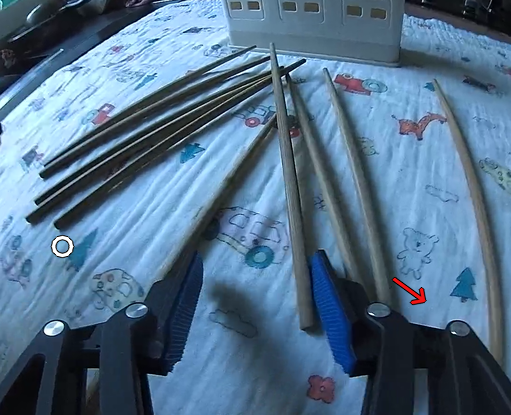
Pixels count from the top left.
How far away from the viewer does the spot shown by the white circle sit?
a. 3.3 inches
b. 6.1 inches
b.
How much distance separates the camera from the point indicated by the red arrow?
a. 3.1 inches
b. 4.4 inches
b.
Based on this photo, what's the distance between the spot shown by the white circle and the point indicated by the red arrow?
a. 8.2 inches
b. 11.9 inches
a.
